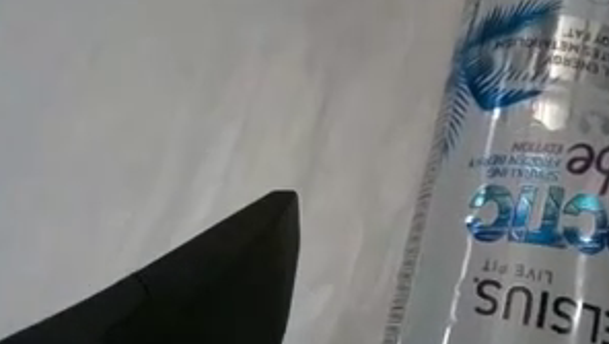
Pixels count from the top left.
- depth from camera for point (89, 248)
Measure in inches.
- 8.0 inches.
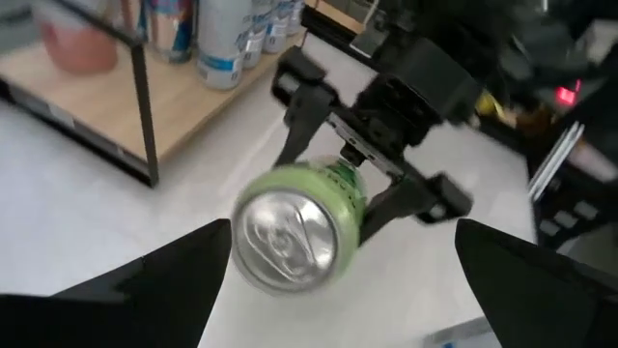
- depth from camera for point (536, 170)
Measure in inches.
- 24.2 inches.
